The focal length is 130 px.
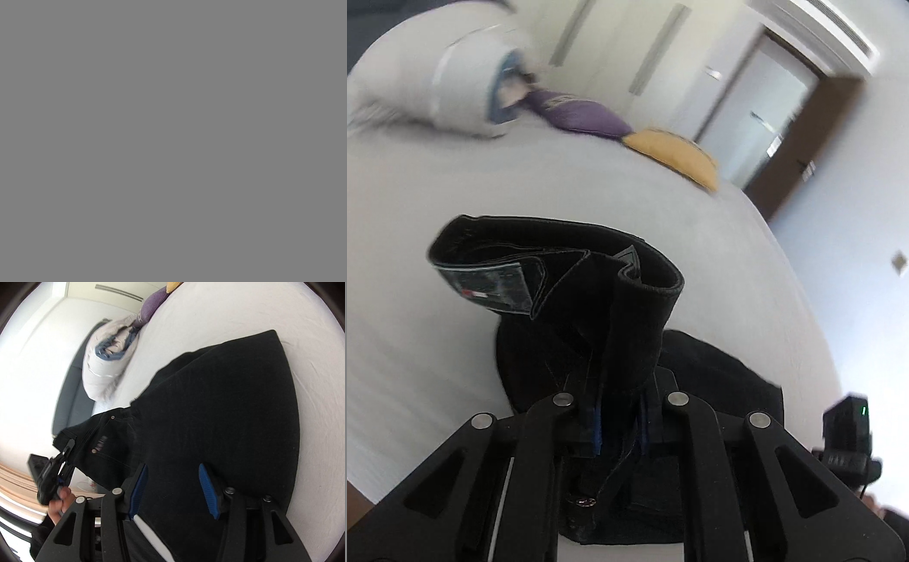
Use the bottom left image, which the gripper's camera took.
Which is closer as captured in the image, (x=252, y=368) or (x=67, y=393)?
(x=252, y=368)

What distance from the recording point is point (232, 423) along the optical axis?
0.348ft

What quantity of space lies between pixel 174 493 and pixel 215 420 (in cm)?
10.1

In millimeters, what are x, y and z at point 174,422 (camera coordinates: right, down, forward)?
(1, -12, 171)

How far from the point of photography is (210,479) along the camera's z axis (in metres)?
0.096

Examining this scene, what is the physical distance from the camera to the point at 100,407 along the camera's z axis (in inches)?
44.33

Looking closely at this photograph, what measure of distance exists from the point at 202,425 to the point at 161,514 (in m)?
0.129

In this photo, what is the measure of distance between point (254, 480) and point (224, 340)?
17.4cm

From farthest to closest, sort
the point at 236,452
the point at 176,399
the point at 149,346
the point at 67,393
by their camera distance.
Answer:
the point at 67,393 → the point at 149,346 → the point at 176,399 → the point at 236,452

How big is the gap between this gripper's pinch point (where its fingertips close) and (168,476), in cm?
4.6

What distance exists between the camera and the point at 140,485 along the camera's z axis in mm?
95

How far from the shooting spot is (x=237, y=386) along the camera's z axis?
101 mm

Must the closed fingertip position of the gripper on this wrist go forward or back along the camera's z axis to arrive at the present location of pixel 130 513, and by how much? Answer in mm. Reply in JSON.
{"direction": "back", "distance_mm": 66}

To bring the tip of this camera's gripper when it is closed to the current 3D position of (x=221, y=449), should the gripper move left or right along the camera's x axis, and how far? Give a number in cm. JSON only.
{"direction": "right", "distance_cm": 4.2}

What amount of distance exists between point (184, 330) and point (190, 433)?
0.260 m

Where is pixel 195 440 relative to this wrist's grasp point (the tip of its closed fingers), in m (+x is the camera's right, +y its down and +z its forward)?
(0.023, -0.027, 0.010)

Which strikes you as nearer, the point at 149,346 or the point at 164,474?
the point at 164,474

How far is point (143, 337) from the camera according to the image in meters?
0.623

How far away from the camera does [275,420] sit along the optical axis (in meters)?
0.075

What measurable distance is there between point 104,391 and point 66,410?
83.3cm

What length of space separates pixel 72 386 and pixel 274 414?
191.4 cm

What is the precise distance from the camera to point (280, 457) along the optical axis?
69 millimetres

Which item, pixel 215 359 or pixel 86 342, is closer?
pixel 215 359

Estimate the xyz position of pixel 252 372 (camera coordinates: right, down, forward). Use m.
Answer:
(0.067, -0.050, 0.089)

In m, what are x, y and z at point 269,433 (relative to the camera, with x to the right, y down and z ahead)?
(0.070, 0.002, 0.079)

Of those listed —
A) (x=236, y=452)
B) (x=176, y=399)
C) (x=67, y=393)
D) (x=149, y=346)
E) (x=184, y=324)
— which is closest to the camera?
(x=236, y=452)

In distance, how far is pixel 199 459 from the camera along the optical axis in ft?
0.433
